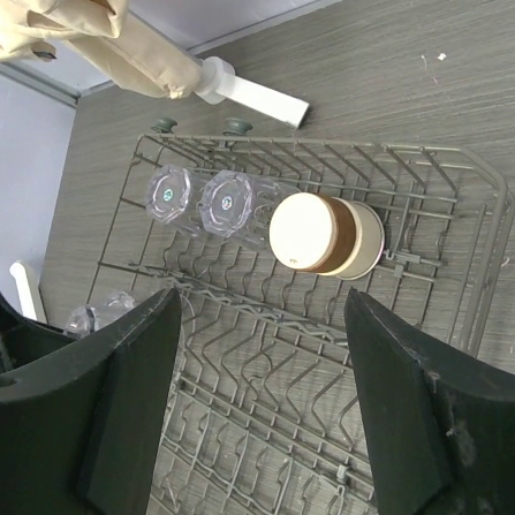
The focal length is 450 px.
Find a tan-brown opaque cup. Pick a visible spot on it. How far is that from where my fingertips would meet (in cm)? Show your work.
Where the fingertips would meet: at (261, 300), depth: about 14.9 cm
Tan-brown opaque cup: at (326, 235), depth: about 36.0 cm
Forward = object depth - fingertip depth = 36.0 - 14.9 = 21.1 cm
Right of the fingertips: about 4.9 cm
Down from the fingertips: about -2.6 cm
Total distance = sqrt(forward^2 + right^2 + down^2) = sqrt(21.1^2 + 4.9^2 + (-2.6)^2) = 21.8 cm
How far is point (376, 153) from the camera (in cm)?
45.4
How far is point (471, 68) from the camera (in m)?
0.413
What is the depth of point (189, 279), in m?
0.578
